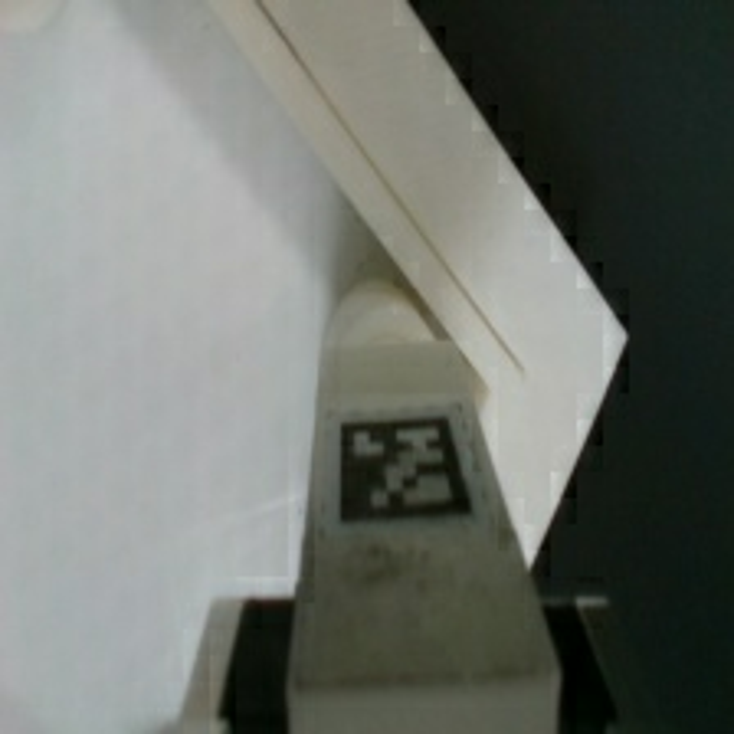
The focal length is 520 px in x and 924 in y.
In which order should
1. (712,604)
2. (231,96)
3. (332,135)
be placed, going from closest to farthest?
(332,135) < (231,96) < (712,604)

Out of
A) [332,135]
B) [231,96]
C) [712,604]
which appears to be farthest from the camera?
[712,604]

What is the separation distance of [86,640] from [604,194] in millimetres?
172

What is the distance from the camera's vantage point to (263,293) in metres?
0.147

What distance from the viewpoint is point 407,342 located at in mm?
133

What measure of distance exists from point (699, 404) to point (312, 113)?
0.139 meters

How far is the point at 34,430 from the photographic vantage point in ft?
0.472

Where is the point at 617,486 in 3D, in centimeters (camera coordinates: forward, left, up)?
(17.1, -8.1, -2.3)

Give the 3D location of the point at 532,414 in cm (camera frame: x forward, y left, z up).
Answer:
(13.3, -4.1, -0.8)

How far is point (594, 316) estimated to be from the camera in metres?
0.133

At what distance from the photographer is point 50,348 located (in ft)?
0.464

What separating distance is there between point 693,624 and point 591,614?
0.132 meters

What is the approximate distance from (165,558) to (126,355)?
0.117 ft

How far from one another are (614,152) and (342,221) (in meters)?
0.083

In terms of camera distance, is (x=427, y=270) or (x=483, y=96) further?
(x=483, y=96)

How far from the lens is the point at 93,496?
148mm

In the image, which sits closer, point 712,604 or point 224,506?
point 224,506

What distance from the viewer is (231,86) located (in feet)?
0.455

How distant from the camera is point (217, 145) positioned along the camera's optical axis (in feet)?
0.460

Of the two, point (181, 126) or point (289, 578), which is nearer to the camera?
point (181, 126)

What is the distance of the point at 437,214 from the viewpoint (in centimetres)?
12.4

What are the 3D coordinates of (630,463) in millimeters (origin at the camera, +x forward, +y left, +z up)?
(171, -85, -19)

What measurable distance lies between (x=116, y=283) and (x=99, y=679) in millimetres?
68
